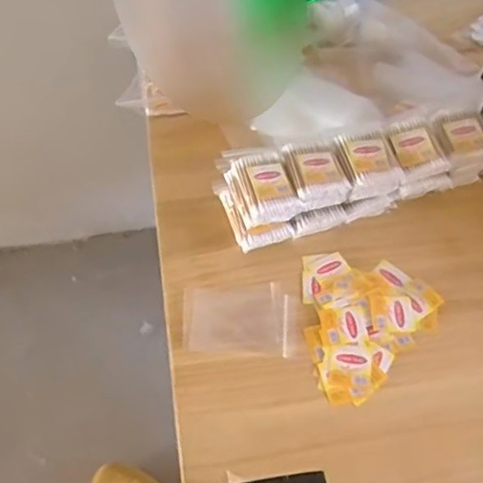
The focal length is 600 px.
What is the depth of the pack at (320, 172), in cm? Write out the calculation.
Opposite edges: (306, 143), (330, 206)
Physical size ≈ 7.1 cm
Apparent size = sqrt((330 - 306)^2 + (206 - 143)^2) = 67 px
Depth = focal length * physical size / apparent size = 600 * 7.1 / 67 = 63.6 cm
